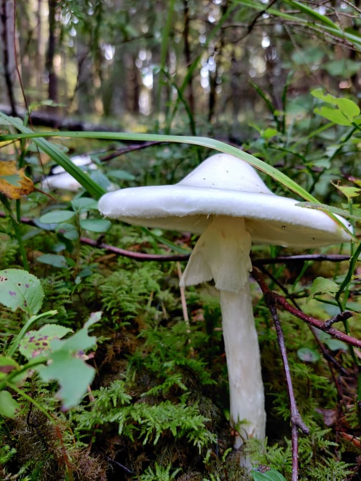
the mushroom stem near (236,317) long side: 11 centimetres
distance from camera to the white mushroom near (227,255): 18 centimetres
